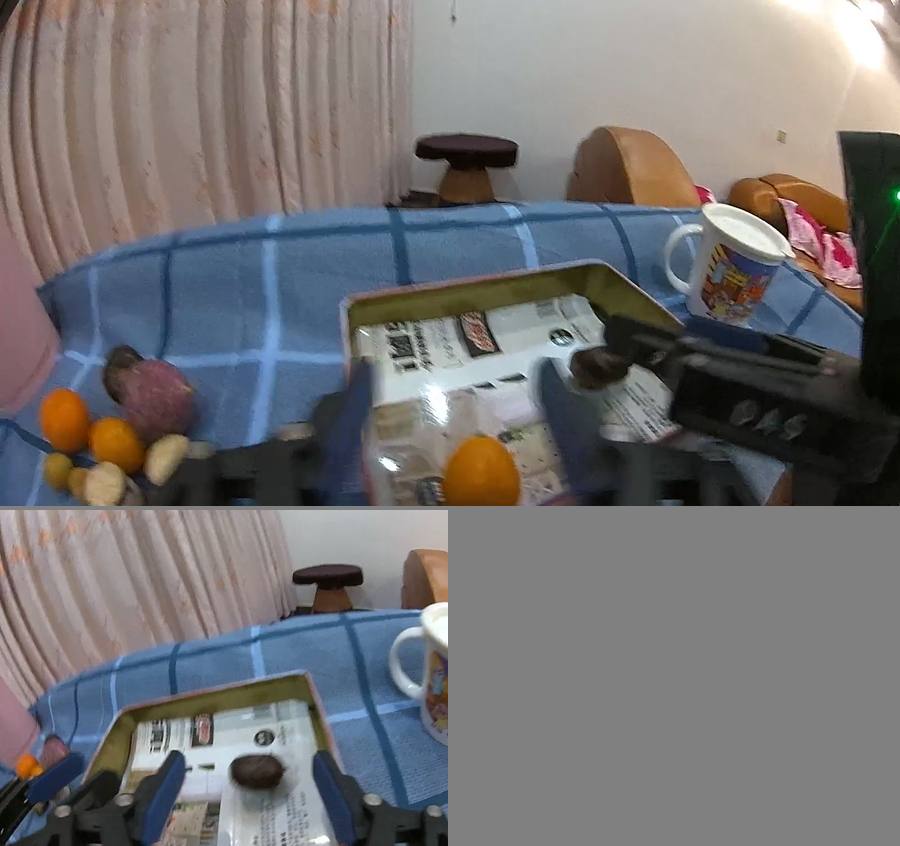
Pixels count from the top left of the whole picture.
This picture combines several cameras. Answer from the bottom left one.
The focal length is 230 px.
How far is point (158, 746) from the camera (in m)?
0.226
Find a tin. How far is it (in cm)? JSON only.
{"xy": [213, 694], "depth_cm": 21.7}
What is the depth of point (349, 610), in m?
1.770
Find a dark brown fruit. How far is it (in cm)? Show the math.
Location: (258, 772)
Edges: (230, 772), (284, 772)
Size in pixels = 284 − 230 = 54 px
Actual size ≈ 3.7 cm
Depth = focal length × actual size / size in pixels = 230 × 3.7 / 54 = 15.8 cm
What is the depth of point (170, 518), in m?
1.016
